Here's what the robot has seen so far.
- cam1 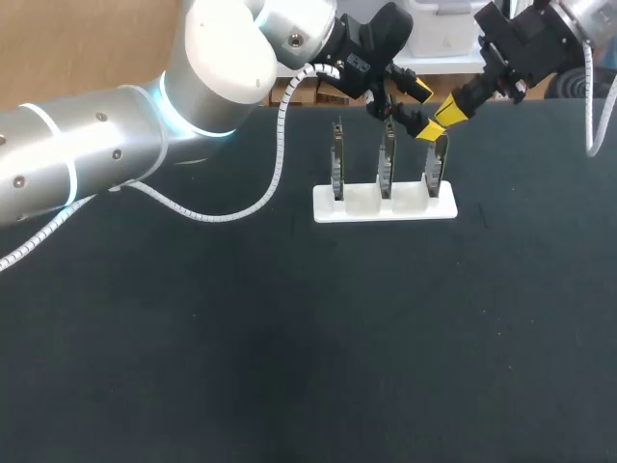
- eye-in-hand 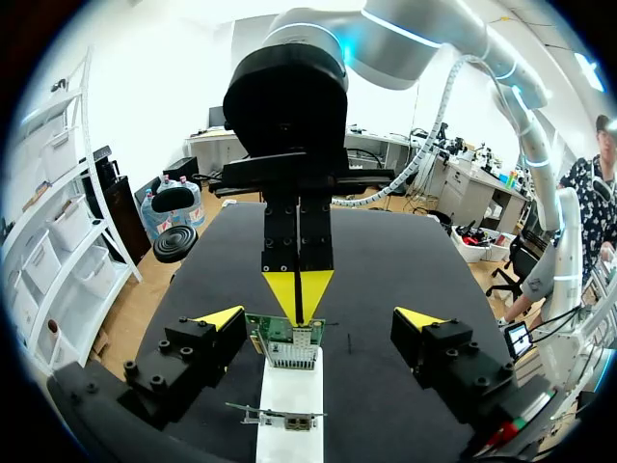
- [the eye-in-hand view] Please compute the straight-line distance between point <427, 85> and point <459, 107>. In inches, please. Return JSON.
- {"estimate_in": 22.0}
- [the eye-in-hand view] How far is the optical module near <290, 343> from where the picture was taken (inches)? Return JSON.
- {"estimate_in": 6.8}
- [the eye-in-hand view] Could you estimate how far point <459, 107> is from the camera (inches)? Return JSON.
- {"estimate_in": 76.2}
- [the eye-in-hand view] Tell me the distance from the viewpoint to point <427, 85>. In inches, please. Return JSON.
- {"estimate_in": 77.0}
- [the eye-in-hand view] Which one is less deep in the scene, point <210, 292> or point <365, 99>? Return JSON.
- {"estimate": "point <210, 292>"}
